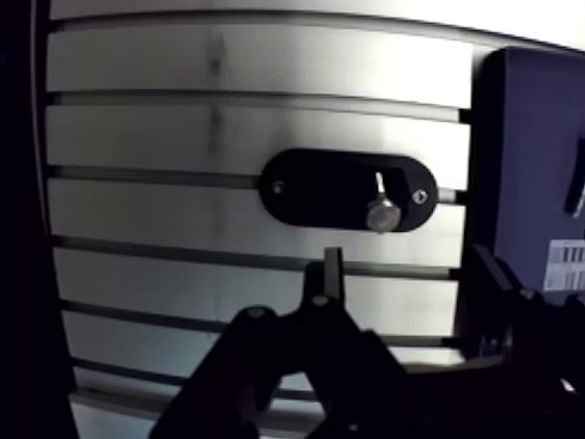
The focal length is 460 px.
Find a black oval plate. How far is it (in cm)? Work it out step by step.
Location: (298, 187)
Endpoints: (255, 182), (440, 198)
Apparent size = √((440 − 255)² + (198 − 182)²) = 186 px
Physical size ≈ 10.8 cm
Distance from the camera = focal length × physical size ÷ apparent size = 460 × 10.8 ÷ 186 = 26.7 cm
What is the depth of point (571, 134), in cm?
25.5
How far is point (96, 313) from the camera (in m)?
0.300
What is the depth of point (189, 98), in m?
0.266
